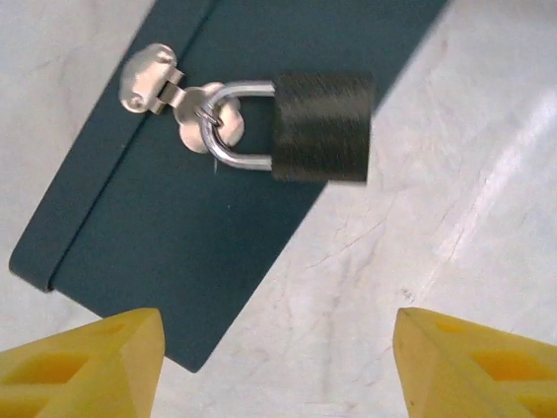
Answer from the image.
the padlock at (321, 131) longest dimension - 0.05 m.
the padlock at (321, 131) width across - 0.03 m.
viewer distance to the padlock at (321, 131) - 0.11 m.
